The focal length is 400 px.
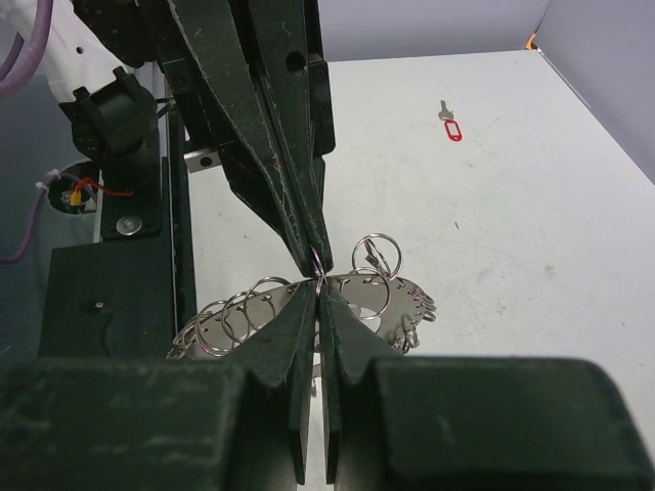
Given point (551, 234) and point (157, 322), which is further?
point (551, 234)

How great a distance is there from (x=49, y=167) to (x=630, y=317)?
0.774 meters

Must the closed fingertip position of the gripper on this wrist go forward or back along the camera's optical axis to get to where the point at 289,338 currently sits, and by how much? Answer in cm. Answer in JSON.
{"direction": "back", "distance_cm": 5.7}

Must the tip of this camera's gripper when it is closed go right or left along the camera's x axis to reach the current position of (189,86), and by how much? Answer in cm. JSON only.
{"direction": "left", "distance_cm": 5.5}

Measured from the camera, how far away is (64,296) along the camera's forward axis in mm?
439

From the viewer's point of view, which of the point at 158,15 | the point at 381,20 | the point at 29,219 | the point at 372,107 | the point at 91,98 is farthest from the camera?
the point at 381,20

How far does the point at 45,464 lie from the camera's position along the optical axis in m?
0.028

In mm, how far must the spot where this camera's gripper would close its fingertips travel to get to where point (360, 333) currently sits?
56

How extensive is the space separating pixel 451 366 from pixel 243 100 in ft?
0.461

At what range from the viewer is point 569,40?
2.474 ft

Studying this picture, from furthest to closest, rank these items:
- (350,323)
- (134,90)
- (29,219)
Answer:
(29,219)
(134,90)
(350,323)

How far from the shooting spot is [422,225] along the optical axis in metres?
0.540

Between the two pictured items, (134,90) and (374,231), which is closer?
(134,90)

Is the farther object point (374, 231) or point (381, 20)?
point (381, 20)

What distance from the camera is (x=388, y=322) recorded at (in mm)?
198

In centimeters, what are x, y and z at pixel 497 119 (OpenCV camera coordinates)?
(29.3, -21.2, 68.0)

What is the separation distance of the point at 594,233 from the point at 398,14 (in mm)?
504

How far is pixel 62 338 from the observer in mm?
414

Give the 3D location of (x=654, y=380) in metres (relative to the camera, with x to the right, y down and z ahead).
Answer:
(0.368, 0.152, 0.445)

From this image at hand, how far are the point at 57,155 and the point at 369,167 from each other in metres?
0.437

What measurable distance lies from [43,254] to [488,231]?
1.831ft

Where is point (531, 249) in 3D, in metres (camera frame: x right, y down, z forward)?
(0.275, 0.006, 0.533)

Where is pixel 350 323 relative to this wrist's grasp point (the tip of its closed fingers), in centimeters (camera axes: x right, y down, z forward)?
(0.9, 0.1, -4.7)

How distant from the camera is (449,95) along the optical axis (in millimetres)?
705

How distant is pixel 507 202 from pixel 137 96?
0.496 metres

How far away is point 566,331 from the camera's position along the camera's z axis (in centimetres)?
47.0

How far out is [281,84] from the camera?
153mm
